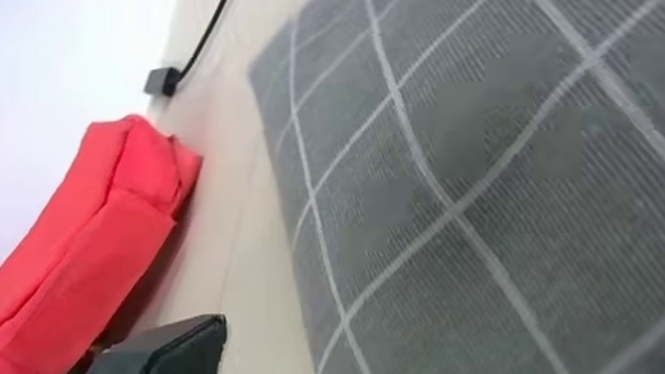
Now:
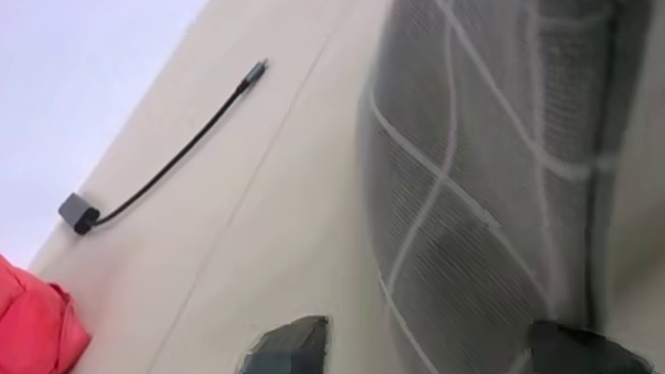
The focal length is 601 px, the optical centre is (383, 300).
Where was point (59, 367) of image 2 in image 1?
[183, 185]
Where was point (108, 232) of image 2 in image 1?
[191, 81]
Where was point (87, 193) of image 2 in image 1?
[165, 63]
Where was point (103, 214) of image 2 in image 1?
[182, 68]
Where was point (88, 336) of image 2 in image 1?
[200, 158]
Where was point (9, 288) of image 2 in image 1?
[121, 127]
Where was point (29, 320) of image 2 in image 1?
[145, 146]
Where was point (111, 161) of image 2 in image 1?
[175, 28]
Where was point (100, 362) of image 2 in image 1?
[217, 167]
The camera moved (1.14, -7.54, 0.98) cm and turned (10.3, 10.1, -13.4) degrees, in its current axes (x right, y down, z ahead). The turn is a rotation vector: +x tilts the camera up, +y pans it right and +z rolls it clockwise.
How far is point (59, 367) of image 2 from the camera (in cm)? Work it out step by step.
Match in image 1: (183, 185)
Lens distortion: small
Corrected for the turn = (183, 185) rotated by (-10.3, -10.1, 13.4) degrees = (87, 232)
Disparity in y = 232 - 367 = -135 px
Pixels from centre = 232 - 300 = -68 px
Depth = (focal length * move down - pixels from centre * move ahead) / disparity = (601 * (-7.54) - (-68) * 0.98) / (-135) = (-4531.54 - (-66.64)) / (-135) = -4464.9 / (-135) = 33.1 cm
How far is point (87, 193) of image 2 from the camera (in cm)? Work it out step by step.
Match in image 1: (165, 63)
Lens distortion: small
Corrected for the turn = (165, 63) rotated by (-10.3, -10.1, 13.4) degrees = (106, 112)
Disparity in y = 112 - 193 = -81 px
Pixels from centre = 112 - 300 = -188 px
Depth = (focal length * move down - pixels from centre * move ahead) / disparity = (601 * (-7.54) - (-188) * 0.98) / (-81) = (-4531.54 - (-184.24)) / (-81) = -4347.3 / (-81) = 53.7 cm
